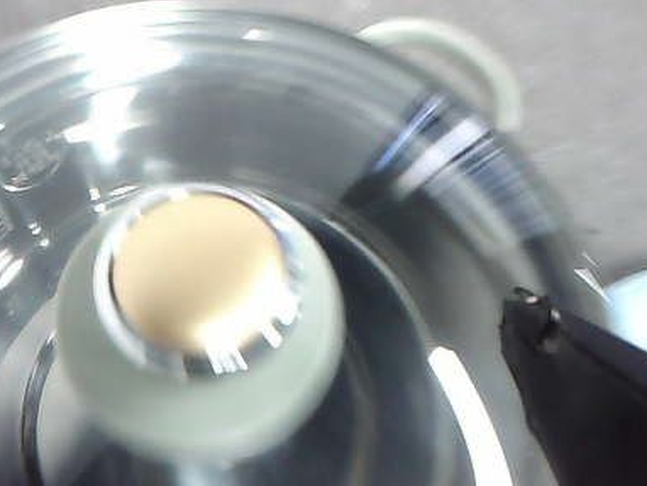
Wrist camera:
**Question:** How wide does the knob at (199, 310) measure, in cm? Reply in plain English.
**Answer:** The physical width of the knob at (199, 310) comes out to 3.8 cm.

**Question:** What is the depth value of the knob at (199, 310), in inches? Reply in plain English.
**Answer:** From where the picture was taken, the knob at (199, 310) is about 6.7 in away.

